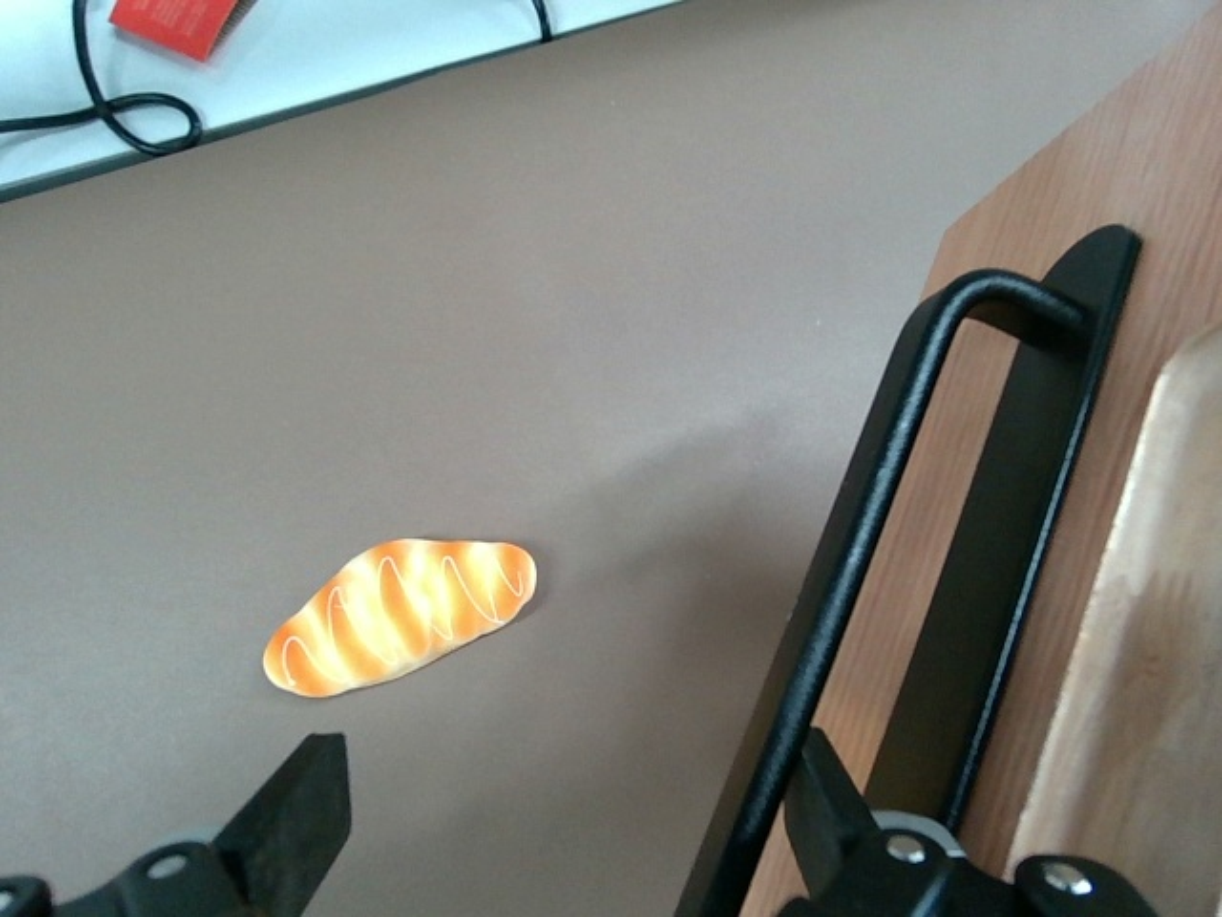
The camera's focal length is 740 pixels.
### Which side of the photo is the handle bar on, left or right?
Right.

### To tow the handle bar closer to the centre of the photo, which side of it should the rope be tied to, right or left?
Left.

